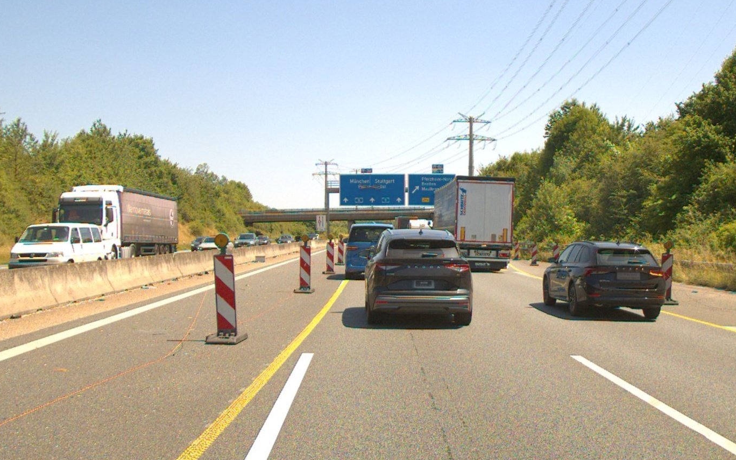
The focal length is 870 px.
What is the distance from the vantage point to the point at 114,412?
7432 millimetres

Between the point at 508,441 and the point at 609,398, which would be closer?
the point at 508,441

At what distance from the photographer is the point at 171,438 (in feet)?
21.7

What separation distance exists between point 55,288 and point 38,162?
65196 millimetres

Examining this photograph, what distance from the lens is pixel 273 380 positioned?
30.2 ft

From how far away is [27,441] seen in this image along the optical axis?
21.5ft

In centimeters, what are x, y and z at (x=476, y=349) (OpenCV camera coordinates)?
(149, 155, 1177)

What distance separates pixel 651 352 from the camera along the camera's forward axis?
38.6ft

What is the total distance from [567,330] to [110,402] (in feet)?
27.5

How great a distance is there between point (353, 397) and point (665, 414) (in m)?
2.83

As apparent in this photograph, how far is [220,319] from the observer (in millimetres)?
12532

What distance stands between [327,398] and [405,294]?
19.0 ft

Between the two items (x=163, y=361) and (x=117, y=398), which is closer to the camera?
(x=117, y=398)

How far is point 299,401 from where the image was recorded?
8.12m

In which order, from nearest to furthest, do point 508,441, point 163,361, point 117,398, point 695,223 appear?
1. point 508,441
2. point 117,398
3. point 163,361
4. point 695,223

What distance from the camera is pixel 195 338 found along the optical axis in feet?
41.9

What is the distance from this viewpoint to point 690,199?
4365cm

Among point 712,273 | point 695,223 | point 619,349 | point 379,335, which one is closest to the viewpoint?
point 619,349

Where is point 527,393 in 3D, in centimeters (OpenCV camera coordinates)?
(156, 153, 844)

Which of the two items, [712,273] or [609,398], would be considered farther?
[712,273]

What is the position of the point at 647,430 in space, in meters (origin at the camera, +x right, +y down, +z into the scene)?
(2.22, 1.52, 6.79)

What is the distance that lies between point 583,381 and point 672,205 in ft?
125

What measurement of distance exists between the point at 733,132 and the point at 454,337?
119 ft
